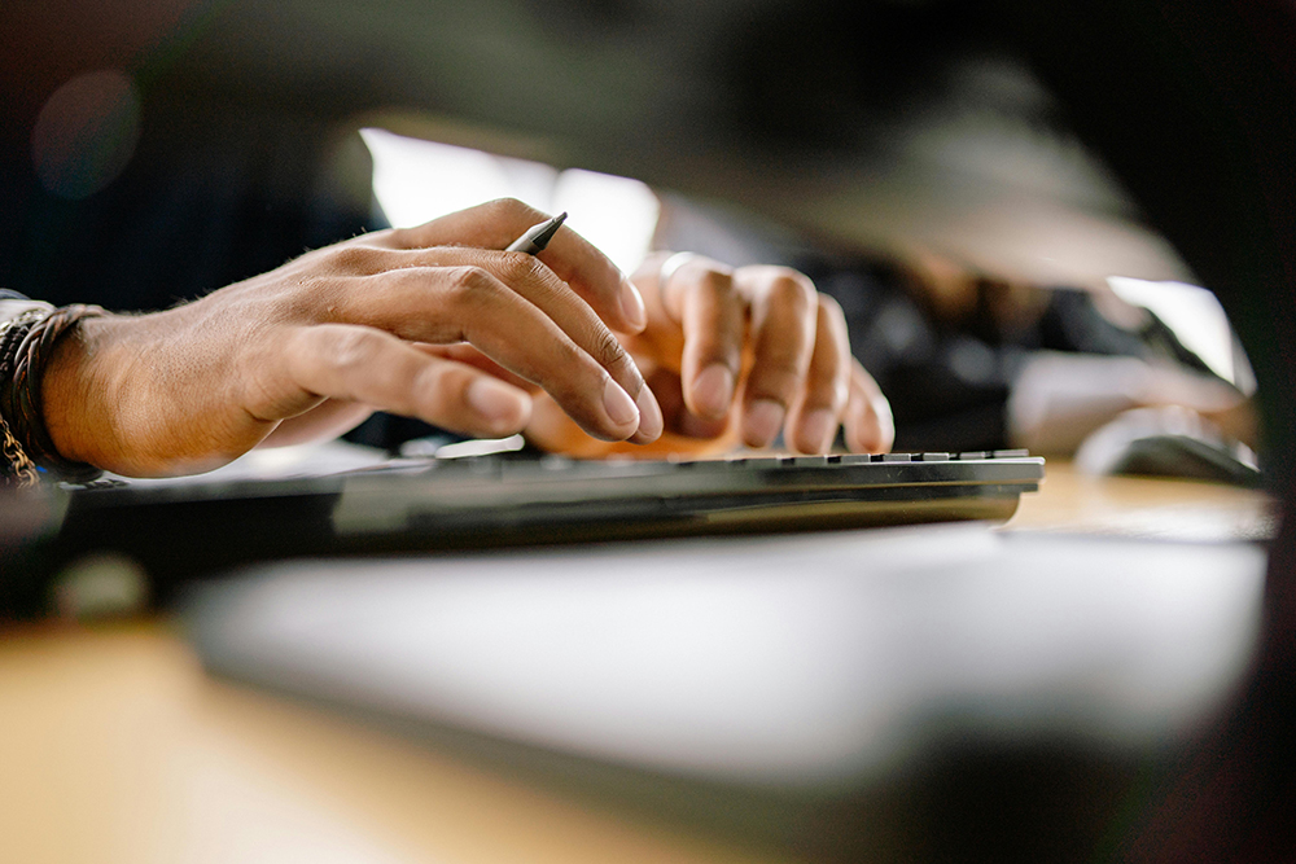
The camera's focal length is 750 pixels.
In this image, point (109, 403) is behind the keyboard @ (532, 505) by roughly 72 mm.
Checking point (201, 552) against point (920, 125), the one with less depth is point (201, 552).
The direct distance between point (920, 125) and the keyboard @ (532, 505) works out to 253 mm.
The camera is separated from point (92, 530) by 209 mm.
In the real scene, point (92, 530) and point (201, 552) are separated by 30 mm, point to point.
